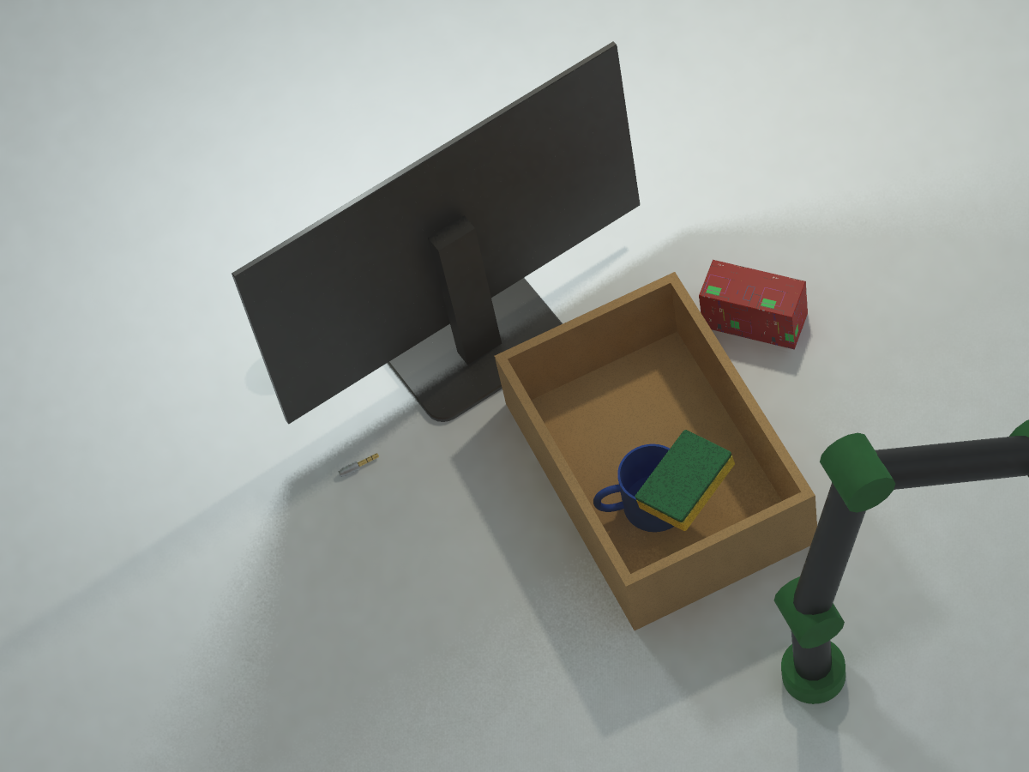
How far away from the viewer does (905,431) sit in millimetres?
3672

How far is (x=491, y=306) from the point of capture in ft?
12.230

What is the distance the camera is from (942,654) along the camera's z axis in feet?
11.488

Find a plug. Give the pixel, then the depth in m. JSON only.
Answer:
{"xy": [356, 466], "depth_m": 3.732}

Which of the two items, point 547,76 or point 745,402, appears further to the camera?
point 547,76

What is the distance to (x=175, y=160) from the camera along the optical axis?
4.046 metres

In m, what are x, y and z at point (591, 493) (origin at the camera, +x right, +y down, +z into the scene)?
(0.099, 0.138, 3.677)

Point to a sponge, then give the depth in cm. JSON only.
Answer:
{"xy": [684, 479], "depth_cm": 354.2}

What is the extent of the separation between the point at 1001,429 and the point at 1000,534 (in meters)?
0.153

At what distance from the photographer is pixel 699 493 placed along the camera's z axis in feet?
11.568

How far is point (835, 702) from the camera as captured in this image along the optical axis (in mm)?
3485

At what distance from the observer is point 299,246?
3440 millimetres

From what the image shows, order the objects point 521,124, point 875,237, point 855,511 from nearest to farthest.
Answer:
point 855,511
point 521,124
point 875,237

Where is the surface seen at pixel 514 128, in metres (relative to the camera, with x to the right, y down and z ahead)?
(0.001, -0.318, 3.523)

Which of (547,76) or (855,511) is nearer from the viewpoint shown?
(855,511)

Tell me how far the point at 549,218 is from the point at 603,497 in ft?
1.245

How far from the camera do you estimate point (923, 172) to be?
3880 mm

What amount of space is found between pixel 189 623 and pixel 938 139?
3.970 ft

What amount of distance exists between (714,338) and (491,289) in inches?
12.30
